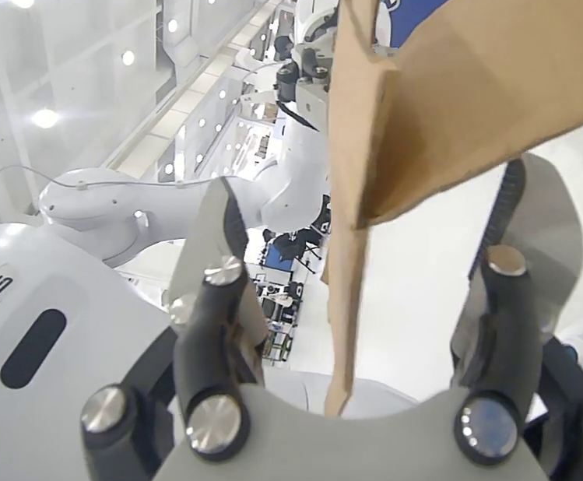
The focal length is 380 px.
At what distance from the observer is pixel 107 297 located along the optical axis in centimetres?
40.5

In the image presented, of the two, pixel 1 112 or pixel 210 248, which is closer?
pixel 210 248

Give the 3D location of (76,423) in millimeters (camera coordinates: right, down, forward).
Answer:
(-166, 143, 336)

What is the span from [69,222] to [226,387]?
1.676 ft

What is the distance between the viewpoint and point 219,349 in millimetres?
80

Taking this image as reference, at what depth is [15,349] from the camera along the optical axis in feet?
1.085

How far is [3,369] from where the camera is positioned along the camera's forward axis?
1.051 feet

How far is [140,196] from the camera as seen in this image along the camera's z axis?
0.554m

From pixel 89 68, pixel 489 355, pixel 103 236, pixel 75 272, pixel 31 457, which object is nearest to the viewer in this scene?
pixel 489 355

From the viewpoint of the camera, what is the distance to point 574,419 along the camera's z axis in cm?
6.6

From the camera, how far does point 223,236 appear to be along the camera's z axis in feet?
0.350

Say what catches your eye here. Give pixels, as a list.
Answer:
- thin panel (349,215)

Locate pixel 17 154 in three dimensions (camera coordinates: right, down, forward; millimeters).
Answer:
(-2744, -856, 3974)

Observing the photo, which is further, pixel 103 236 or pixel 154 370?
pixel 103 236

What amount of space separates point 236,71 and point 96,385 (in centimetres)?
701.1

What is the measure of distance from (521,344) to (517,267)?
17 mm

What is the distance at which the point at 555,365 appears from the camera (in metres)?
0.073

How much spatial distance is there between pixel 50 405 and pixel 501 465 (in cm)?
36.2
